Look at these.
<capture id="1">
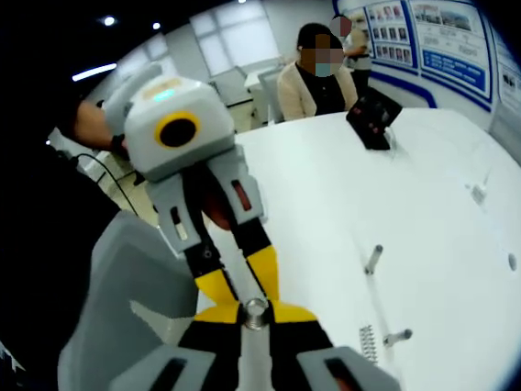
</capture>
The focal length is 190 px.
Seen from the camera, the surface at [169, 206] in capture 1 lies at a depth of 0.131 m.
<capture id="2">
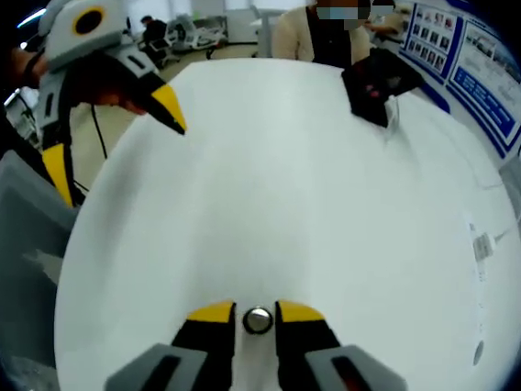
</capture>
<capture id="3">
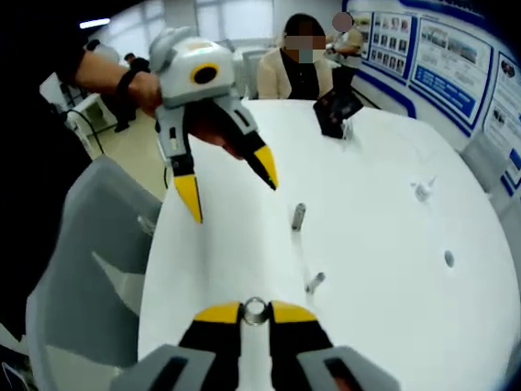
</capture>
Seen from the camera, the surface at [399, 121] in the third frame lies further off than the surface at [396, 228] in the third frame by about 0.345 m.
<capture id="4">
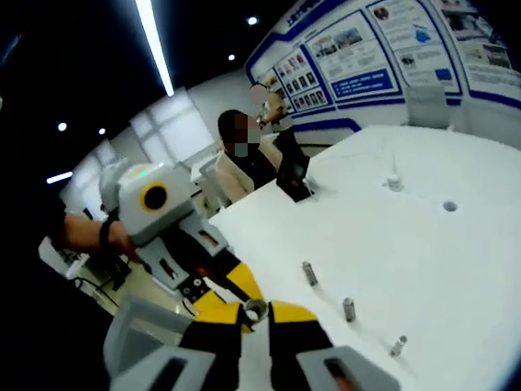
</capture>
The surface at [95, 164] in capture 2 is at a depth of 1.304 m.
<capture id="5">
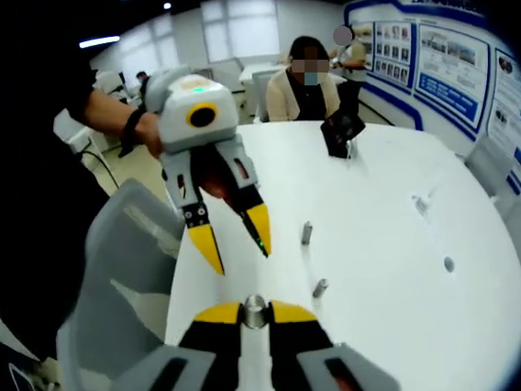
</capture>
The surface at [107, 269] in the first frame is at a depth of 0.187 m.
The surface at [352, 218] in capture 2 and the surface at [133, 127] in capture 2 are 0.351 m apart.
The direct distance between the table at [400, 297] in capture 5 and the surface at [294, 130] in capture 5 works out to 0.640 m.
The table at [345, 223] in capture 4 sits 0.416 m from the camera.
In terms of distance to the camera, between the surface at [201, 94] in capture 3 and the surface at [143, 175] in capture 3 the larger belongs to the surface at [143, 175] in capture 3.
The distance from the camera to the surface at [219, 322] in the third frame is 0.072 m.
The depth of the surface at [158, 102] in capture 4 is 3.814 m.
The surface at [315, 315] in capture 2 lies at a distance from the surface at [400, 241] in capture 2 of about 0.144 m.
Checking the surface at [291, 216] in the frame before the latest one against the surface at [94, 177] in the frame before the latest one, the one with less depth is the surface at [291, 216] in the frame before the latest one.
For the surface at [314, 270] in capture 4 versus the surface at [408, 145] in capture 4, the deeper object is the surface at [408, 145] in capture 4.
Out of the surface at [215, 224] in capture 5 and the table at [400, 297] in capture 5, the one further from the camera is the surface at [215, 224] in capture 5.
